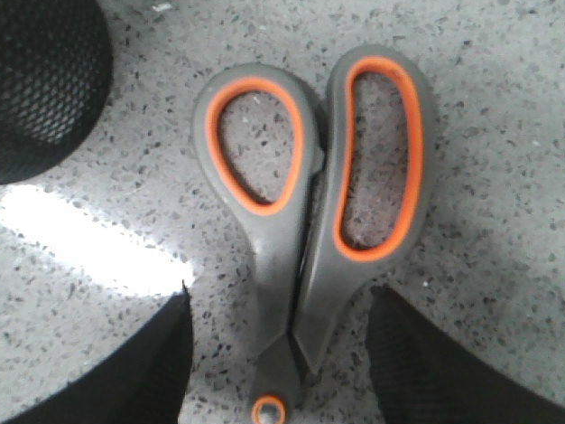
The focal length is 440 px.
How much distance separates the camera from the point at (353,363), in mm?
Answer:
The point at (353,363) sits about 150 mm away.
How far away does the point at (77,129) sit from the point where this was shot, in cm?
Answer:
I'd estimate 14.1 cm.
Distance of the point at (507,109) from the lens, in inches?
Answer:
The point at (507,109) sits about 5.9 in away.
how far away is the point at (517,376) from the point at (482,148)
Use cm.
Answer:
Just about 7.8 cm.
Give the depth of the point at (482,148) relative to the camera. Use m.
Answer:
I'd estimate 0.151 m.
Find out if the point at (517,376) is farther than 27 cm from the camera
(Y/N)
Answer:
N
